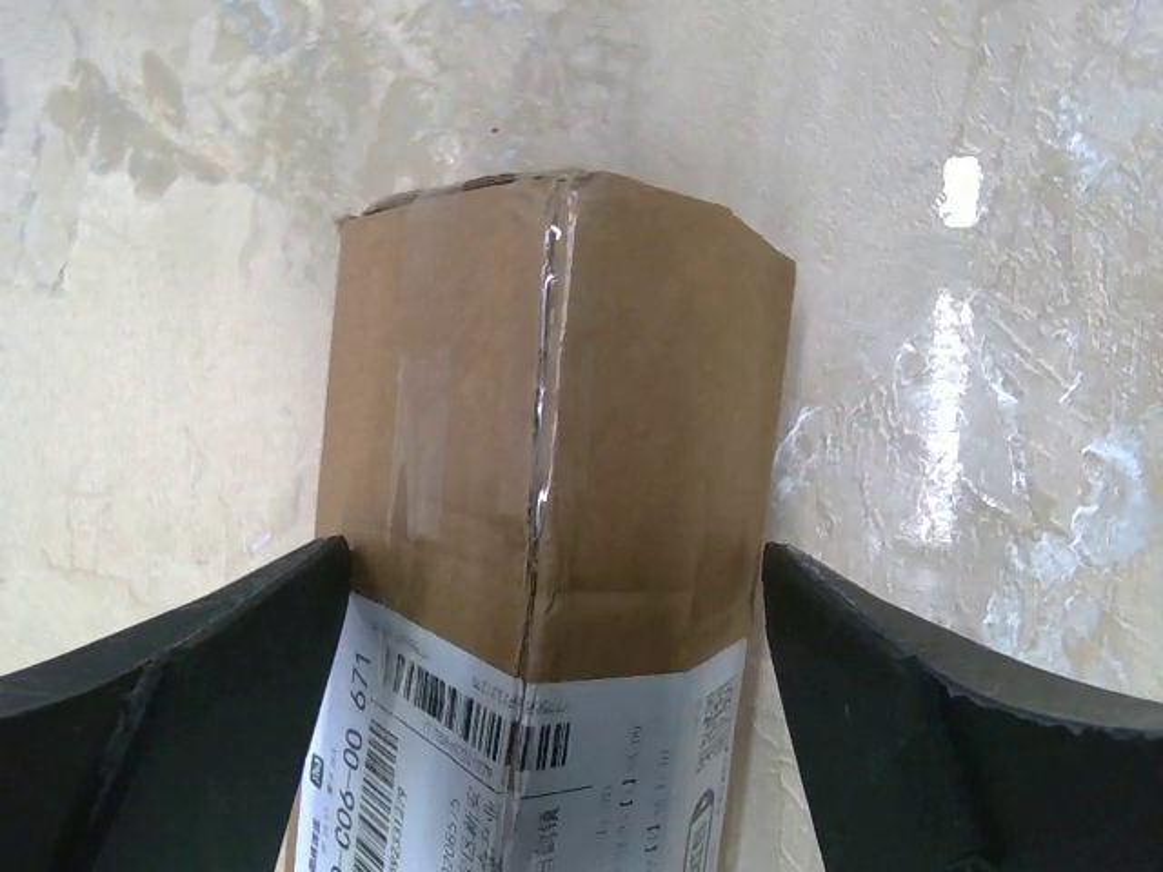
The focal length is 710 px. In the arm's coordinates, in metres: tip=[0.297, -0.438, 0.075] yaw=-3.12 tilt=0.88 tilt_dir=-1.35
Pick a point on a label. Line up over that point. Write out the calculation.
Label: pixel (446, 763)
Going straight down, the gripper lands at: (554, 558)
Gap right in the picture: about -0.011 m
Gap up in the picture: about -0.031 m
Picture right, in the arm's axes = (cos(yaw), sin(yaw)) = (cos(-3.12), sin(-3.12)) = (-1.000, -0.022)
Picture up, in the arm's axes = (-sin(yaw), cos(yaw)) = (0.022, -1.000)
Move = gap right * picture right + gap up * picture up = -0.011 * (-1.000, -0.022) + (-0.031) * (0.022, -1.000) = (0.010, 0.031) m
Goal = tip + move = (0.297, -0.438) + (0.010, 0.031) = (0.307, -0.407) m
Length of the move = sqrt(0.010^2 + 0.031^2) = 0.033 m
Lined up before moving (within 0.02 m)? 0.033 >= 0.02, so no
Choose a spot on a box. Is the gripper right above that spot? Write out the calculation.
Box: pixel (558, 346)
Going straight down, the gripper lands at: (554, 558)
Gap right in the picture: about 0.011 m
Gap up in the picture: about 0.039 m
Picture right, in the arm's axes = (cos(yaw), sin(yaw)) = (cos(-3.12), sin(-3.12)) = (-1.000, -0.022)
Picture up, in the arm's axes = (-sin(yaw), cos(yaw)) = (0.022, -1.000)
Move = gap right * picture right + gap up * picture up = 0.011 * (-1.000, -0.022) + 0.039 * (0.022, -1.000) = (-0.010, -0.039) m
Goal = tip + move = (0.297, -0.438) + (-0.010, -0.039) = (0.287, -0.477) m
Length of the move = sqrt((-0.010)^2 + (-0.039)^2) = 0.040 m
Lined up (within 0.02 m)? 0.040 >= 0.02, so no
